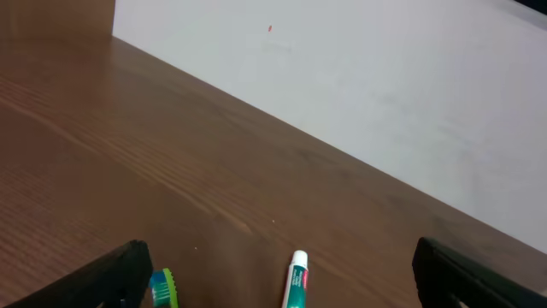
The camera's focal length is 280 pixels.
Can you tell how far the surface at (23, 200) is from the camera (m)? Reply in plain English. The surface at (23, 200) lies at roughly 0.254 metres from the camera.
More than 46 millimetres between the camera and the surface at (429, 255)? yep
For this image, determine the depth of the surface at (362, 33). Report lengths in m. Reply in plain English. The distance from the camera to the surface at (362, 33) is 0.520 metres.
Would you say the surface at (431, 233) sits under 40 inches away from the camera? yep
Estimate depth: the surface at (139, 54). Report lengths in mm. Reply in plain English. The distance from the camera to the surface at (139, 54) is 629 millimetres.
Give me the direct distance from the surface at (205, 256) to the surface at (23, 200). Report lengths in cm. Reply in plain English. The 3D distance between the surface at (205, 256) and the surface at (23, 200) comes to 17.5 centimetres.
